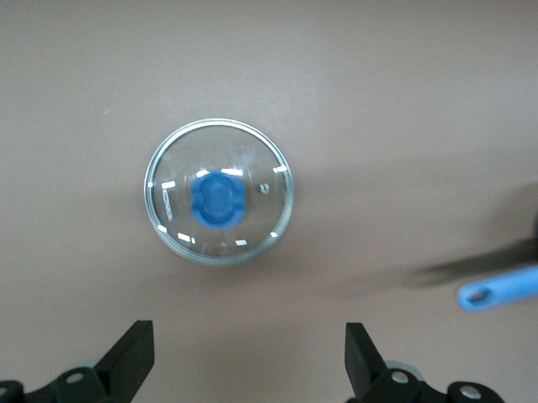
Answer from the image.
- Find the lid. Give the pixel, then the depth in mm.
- (x=218, y=200), 340 mm
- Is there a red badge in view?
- no
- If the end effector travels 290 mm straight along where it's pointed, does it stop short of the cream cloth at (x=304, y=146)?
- not in the image
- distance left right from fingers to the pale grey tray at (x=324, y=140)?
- pale grey tray not visible
